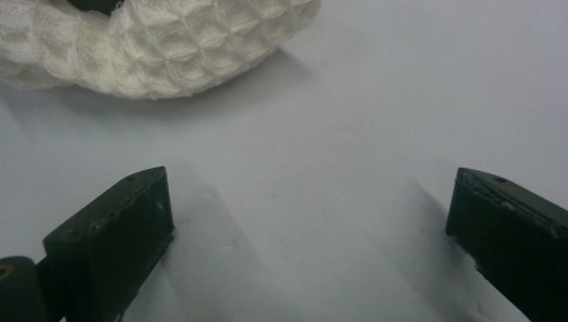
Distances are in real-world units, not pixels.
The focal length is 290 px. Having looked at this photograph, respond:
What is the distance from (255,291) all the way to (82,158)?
8.1cm

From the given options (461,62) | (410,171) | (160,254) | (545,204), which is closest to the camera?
(545,204)

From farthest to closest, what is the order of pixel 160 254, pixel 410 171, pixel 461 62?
pixel 461 62 → pixel 410 171 → pixel 160 254

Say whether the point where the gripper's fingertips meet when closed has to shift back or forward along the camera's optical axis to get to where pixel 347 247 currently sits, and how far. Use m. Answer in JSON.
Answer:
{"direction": "back", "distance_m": 0.018}

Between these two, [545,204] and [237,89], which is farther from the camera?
[237,89]

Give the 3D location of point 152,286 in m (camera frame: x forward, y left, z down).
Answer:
(0.088, 0.040, 0.038)

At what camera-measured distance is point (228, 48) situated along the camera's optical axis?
0.100 meters

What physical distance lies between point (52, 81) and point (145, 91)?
0.034 metres

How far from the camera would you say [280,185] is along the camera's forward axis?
0.341ft

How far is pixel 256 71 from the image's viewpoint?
129 millimetres

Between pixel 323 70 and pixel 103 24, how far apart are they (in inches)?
3.40

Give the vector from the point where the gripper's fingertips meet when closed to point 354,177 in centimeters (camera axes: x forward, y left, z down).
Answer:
(-0.7, -1.7, 0.0)

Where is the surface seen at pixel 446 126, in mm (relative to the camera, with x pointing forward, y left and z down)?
(116, -65, -14)

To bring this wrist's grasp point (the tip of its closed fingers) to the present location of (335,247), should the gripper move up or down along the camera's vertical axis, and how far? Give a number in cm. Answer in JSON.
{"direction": "down", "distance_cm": 2.1}

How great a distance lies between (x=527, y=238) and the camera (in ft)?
0.196

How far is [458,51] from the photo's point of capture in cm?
13.6

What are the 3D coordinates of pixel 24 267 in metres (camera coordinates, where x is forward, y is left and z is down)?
(0.047, 0.042, 0.017)

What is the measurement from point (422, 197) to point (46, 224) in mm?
129

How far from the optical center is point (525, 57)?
13.5cm

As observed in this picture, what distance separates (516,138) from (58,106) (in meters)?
0.185

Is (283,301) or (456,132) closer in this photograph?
(283,301)

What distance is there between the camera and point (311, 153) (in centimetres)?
11.0

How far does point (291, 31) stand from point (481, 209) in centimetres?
8.2

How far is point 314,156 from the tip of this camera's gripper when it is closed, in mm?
9

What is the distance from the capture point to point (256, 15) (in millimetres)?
95

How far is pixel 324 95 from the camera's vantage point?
12.3 cm

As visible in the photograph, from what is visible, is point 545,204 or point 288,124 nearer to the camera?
point 545,204
